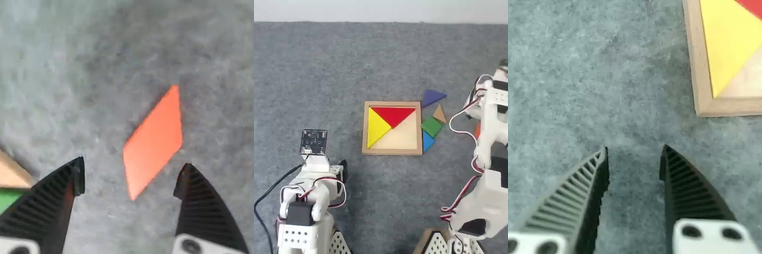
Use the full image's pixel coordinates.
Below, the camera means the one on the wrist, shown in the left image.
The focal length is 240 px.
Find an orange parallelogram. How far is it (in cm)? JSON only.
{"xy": [153, 142], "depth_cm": 14.7}
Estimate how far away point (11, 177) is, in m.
0.163
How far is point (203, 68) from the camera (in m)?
0.134
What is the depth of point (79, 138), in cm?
15.7
